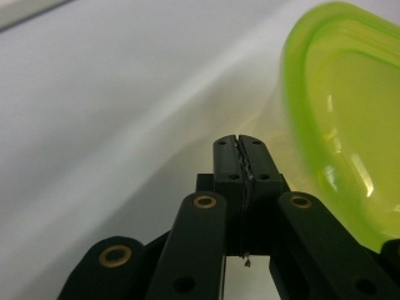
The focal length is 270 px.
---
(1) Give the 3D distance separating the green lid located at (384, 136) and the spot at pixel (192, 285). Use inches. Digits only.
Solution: 7.0
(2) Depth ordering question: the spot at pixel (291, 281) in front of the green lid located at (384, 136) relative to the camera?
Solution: Yes
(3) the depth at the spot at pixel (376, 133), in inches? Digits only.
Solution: 6.8
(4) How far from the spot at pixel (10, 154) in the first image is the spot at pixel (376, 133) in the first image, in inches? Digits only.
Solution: 8.0
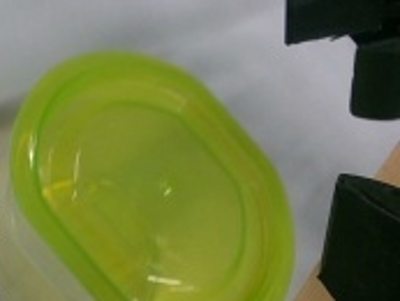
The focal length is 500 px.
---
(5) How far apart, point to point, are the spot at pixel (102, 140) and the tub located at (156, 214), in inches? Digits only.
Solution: 1.1
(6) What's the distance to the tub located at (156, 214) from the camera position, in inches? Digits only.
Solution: 6.2
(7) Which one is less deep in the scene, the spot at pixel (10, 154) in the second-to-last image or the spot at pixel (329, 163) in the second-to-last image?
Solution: spot at pixel (10, 154) in the second-to-last image
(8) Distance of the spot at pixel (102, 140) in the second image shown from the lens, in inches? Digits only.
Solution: 6.3
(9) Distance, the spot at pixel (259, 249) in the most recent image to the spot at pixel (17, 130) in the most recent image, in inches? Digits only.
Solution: 3.6
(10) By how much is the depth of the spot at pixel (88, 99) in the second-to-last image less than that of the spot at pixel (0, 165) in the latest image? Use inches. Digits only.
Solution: 2.5
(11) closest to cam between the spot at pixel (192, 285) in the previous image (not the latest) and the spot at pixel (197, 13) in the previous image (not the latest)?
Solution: spot at pixel (192, 285) in the previous image (not the latest)
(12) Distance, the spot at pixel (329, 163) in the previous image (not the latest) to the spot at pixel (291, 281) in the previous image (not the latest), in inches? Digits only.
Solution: 3.8
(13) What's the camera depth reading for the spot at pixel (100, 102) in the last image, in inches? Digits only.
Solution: 6.5
